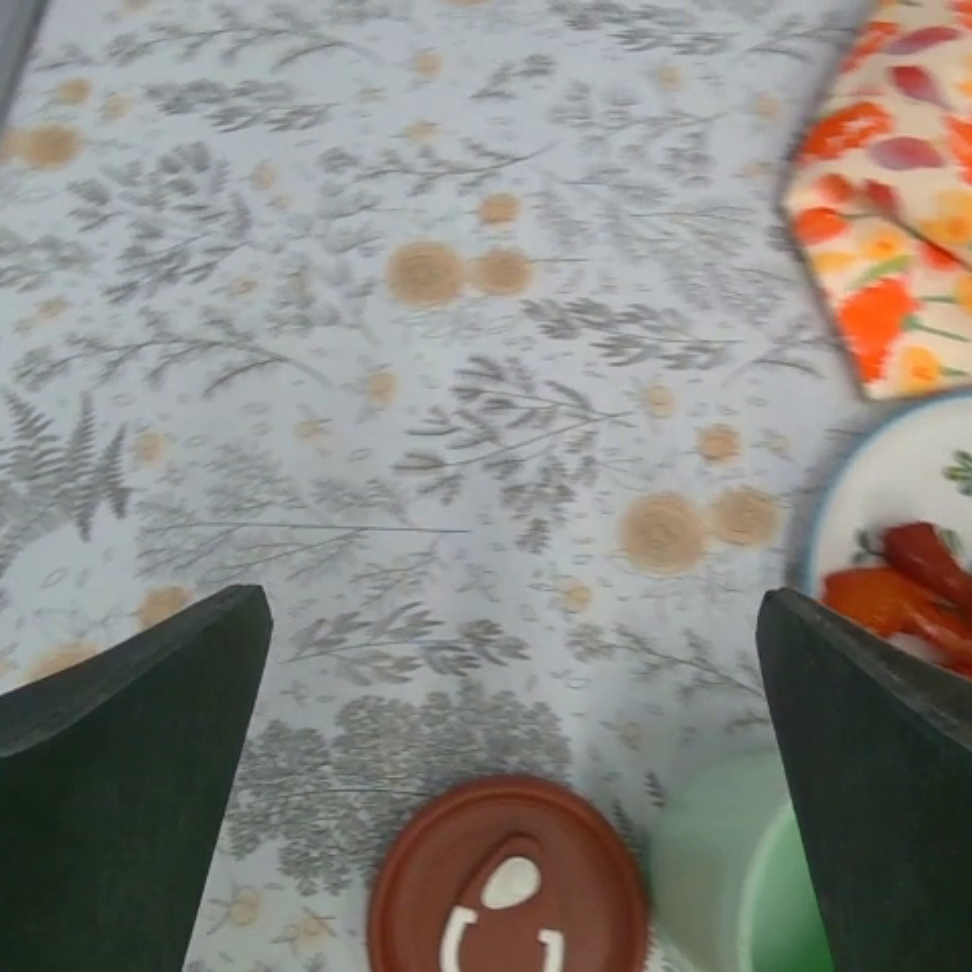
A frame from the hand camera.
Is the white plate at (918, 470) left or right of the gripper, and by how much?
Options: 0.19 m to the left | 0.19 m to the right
0.19 m to the right

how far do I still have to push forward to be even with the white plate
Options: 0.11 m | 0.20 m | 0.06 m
0.20 m

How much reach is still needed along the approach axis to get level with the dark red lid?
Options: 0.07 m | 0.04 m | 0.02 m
0.02 m

